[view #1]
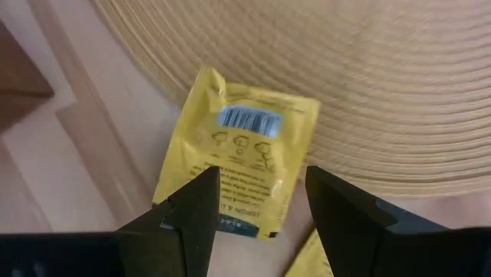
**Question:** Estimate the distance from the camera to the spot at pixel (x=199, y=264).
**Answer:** 7.5 cm.

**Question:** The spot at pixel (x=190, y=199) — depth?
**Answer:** 7.3 cm.

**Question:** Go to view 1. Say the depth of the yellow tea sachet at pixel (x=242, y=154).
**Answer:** 11.9 cm.

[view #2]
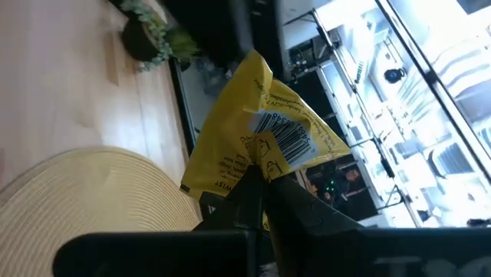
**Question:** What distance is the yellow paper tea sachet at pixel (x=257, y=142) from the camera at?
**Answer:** 10.3 cm.

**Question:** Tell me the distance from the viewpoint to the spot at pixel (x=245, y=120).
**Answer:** 10.3 cm.

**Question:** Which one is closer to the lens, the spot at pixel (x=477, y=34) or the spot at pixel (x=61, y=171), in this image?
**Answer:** The spot at pixel (x=61, y=171).

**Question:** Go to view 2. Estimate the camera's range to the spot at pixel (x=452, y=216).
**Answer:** 315.8 cm.

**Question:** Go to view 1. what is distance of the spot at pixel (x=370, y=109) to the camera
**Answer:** 12.7 cm.

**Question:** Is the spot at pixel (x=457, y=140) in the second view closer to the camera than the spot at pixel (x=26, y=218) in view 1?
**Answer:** No.

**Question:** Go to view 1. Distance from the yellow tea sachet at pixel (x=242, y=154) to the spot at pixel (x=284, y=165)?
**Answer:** 2.2 cm.

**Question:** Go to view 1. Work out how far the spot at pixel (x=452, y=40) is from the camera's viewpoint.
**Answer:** 12.5 cm.

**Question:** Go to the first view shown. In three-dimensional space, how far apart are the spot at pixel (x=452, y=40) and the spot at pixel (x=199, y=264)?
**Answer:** 15.6 cm.

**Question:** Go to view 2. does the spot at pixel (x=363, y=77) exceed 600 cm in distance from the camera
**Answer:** No.

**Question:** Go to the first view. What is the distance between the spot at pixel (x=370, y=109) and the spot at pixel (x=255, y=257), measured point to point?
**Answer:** 9.9 cm.

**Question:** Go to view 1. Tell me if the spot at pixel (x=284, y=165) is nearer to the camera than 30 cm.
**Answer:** Yes.

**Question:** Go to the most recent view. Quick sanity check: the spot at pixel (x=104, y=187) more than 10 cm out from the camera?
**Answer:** Yes.

